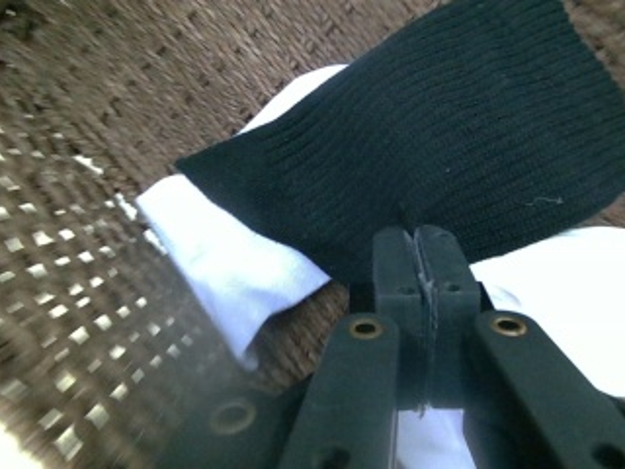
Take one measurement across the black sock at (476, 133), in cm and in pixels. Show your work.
Actual size ≈ 16.0 cm
Edges: (290, 244), (599, 60)
Apparent size = √((599 − 290)² + (244 − 60)²) = 360 px
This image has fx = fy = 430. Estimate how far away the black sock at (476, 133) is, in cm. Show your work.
Distance from the camera = focal length × actual size / apparent size = 430 × 16.0 / 360 = 19.1 cm
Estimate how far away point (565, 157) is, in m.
0.181
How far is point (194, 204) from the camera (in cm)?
19.9
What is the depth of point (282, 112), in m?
0.183
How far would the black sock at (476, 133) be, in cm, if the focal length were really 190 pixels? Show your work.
Distance from the camera = focal length × actual size / apparent size = 190 × 16.0 / 360 = 8.4 cm
